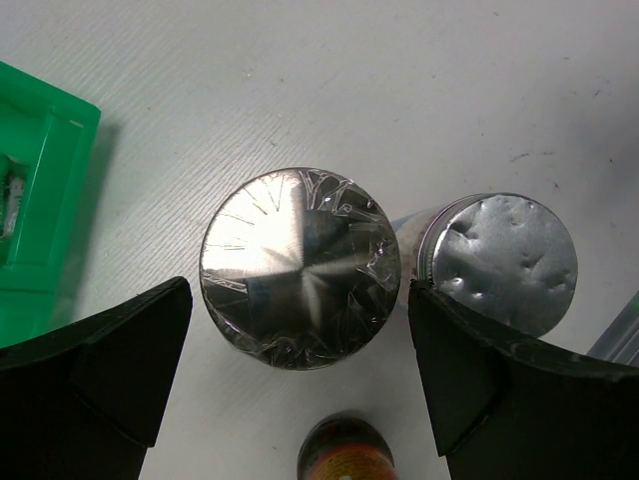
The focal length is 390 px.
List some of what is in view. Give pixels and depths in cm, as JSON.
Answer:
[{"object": "dark red-lidded jar", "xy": [343, 455], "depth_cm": 23.1}, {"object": "silver-lidded shaker jar", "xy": [300, 267], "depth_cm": 13.0}]

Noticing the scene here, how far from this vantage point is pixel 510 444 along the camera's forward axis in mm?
74

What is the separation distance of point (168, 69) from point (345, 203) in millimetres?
217

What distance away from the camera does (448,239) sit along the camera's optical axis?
142mm

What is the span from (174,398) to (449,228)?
227 mm

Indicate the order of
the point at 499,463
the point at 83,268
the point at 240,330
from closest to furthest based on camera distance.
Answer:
the point at 499,463 → the point at 240,330 → the point at 83,268

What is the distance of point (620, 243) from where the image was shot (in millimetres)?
306

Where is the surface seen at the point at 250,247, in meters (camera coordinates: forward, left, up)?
(0.129, 0.020, -0.001)

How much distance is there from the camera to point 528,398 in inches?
2.64

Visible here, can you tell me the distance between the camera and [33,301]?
0.766ft

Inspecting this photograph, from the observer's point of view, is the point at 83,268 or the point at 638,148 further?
the point at 638,148

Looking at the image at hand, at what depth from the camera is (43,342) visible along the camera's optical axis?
85 millimetres

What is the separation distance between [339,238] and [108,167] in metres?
0.215

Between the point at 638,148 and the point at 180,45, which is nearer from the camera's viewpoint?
the point at 180,45

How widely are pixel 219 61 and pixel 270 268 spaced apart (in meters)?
0.216

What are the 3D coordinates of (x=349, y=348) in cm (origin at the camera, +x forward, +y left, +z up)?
(13.2, -1.3, -3.5)

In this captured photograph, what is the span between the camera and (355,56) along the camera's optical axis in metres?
0.293

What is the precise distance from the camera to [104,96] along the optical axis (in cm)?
27.6
